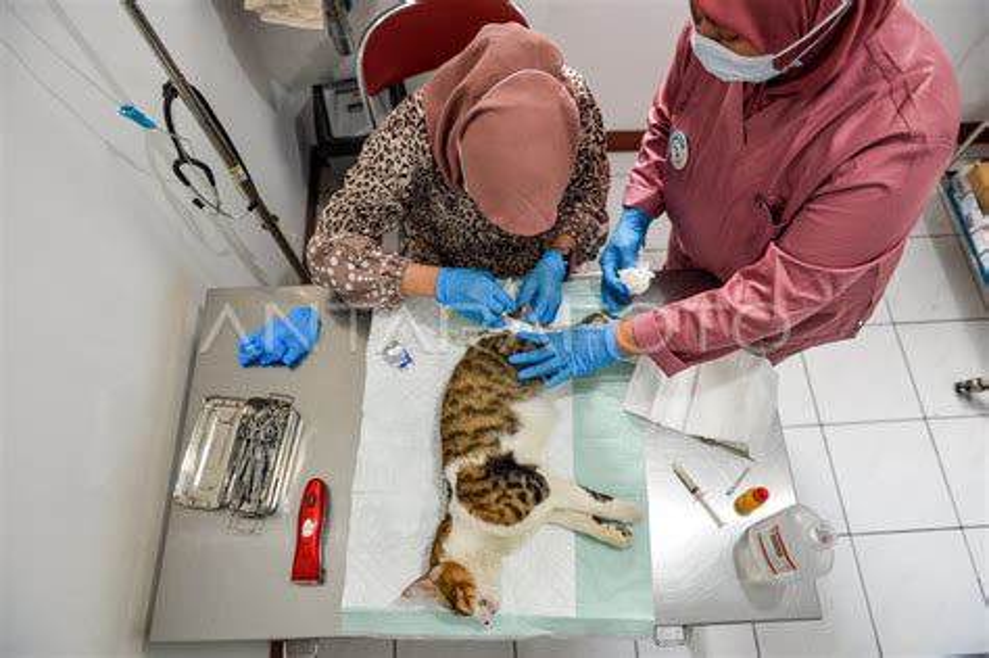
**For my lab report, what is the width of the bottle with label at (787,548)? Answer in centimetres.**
Best guess: 10.7cm.

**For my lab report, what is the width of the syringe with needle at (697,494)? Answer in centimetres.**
Best guess: 1.7cm.

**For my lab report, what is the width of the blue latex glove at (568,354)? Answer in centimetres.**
Best guess: 8.0cm.

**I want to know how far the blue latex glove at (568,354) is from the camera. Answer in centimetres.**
125.2cm from the camera.

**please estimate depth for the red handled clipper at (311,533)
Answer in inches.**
45.7in.

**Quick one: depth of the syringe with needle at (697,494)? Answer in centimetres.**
The camera is 119.2cm from the syringe with needle at (697,494).

